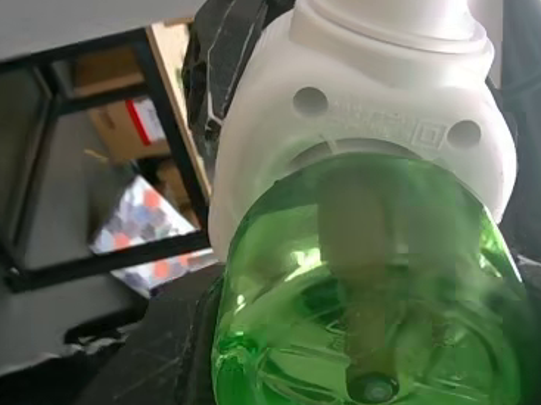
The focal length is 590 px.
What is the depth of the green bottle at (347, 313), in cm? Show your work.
Physical size ≈ 3.8 cm
Endpoints: (223, 293), (524, 343)
Apparent size = √((524 - 223)² + (343 - 293)²) = 305 px
Depth = focal length · physical size / apparent size = 590 · 3.8 / 305 = 7.4 cm
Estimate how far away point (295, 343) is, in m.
0.072
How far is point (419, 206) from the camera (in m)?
0.077
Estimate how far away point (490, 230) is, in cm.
8.1
